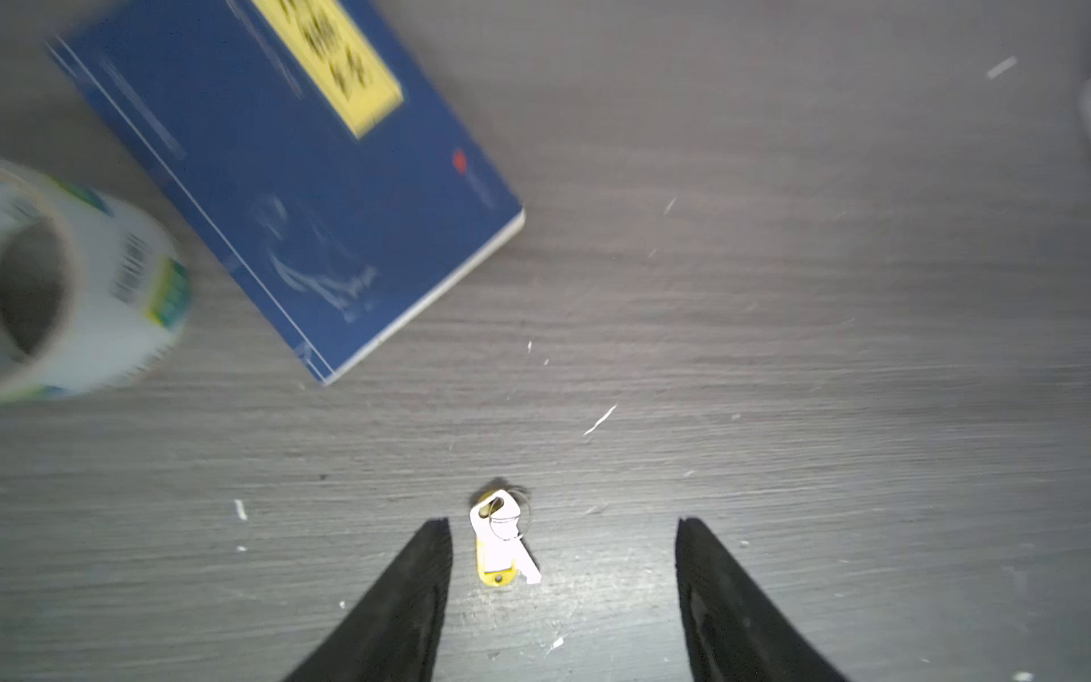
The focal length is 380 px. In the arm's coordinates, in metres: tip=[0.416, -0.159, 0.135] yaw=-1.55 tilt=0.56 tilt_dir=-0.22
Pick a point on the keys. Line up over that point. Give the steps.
Keys: at (502, 540)
Spot straight below the gripper: (523, 442)
Error right in the image ≈ -0.011 m
Error up in the image ≈ -0.048 m
Image right, in the arm's axes = (cos(yaw), sin(yaw)) = (cos(-1.55), sin(-1.55)) = (0.021, -1.000)
Image up, in the arm's axes = (-sin(yaw), cos(yaw)) = (1.000, 0.021)
Move = error right · image right + error up · image up = -0.011 · (0.021, -1.000) + (-0.048) · (1.000, 0.021) = (-0.048, 0.010) m
New position = tip + move = (0.416, -0.159) + (-0.048, 0.010) = (0.368, -0.149) m
Length of the move = √((-0.048)² + 0.010²) = 0.049 m
Lined up to begin with (within 0.02 m)? 0.049 ≥ 0.02, so no
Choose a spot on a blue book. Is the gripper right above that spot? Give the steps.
Blue book: at (283, 177)
Spot straight below the gripper: (523, 442)
Error right in the image ≈ -0.117 m
Error up in the image ≈ 0.125 m
Image right, in the arm's axes = (cos(yaw), sin(yaw)) = (cos(-1.55), sin(-1.55)) = (0.021, -1.000)
Image up, in the arm's axes = (-sin(yaw), cos(yaw)) = (1.000, 0.021)
Move = error right · image right + error up · image up = -0.117 · (0.021, -1.000) + 0.125 · (1.000, 0.021) = (0.123, 0.120) m
New position = tip + move = (0.416, -0.159) + (0.123, 0.120) = (0.539, -0.039) m
Length of the move = √(0.123² + 0.120²) = 0.172 m
Lined up (within 0.02 m)? 0.172 ≥ 0.02, so no
